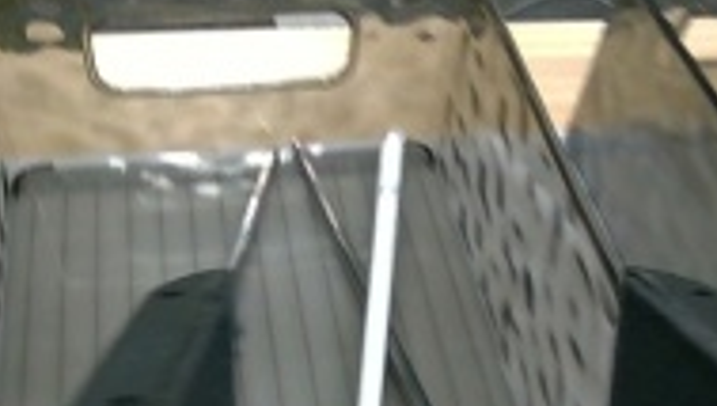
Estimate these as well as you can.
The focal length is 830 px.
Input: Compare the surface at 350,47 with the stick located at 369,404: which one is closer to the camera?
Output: The stick located at 369,404 sits closer.
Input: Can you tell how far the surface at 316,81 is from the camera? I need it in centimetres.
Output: Around 28.7 cm.
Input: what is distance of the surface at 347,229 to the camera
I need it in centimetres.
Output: It's roughly 27.9 cm from the lens.
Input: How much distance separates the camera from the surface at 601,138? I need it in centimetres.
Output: I'd say 29.2 cm.
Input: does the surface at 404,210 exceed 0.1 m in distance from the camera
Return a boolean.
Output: true
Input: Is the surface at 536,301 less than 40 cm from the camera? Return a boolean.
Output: true
